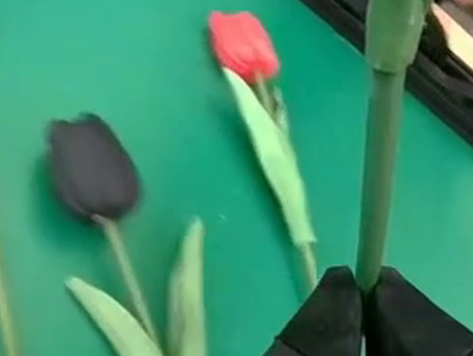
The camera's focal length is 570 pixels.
**Which half of the frame is the better place to drop a tool that must not touch the tulip stem located at x=106, y=222, left or right?**
right

**If someone named the wrong side of the black tulip located at x=90, y=161 for the pale leaf located at x=266, y=134 from the camera's view, which side would a correction say: right or left?**
right

**To push the tulip stem located at x=106, y=222 aside, should the gripper travel along the left or right part of the frame?**
left

**Ranking the objects by how close they appear to the image's bottom edge, closest first, does the tulip stem located at x=106, y=222 rank above the black tulip located at x=90, y=161?**
yes

**From the camera's view, would pushing the pale leaf located at x=266, y=134 on its left side make it slide toward the black tulip located at x=90, y=161?**
no

